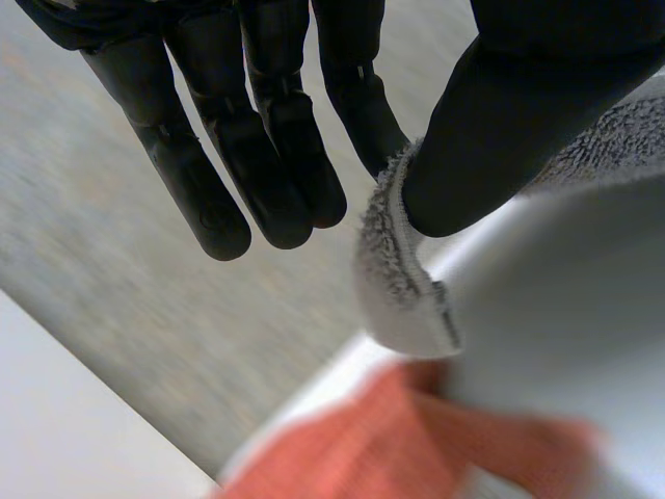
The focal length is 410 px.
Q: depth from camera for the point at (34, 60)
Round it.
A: That's 21 in.
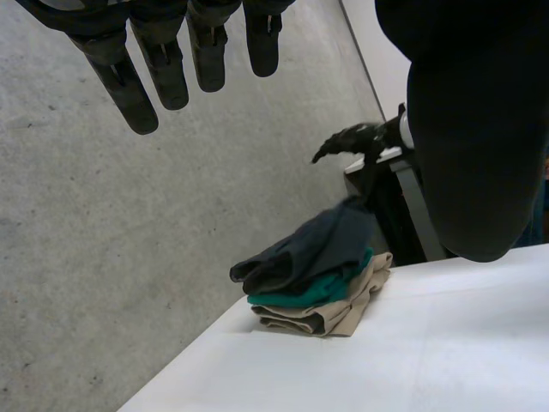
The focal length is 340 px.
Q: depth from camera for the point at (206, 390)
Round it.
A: That's 22 in.
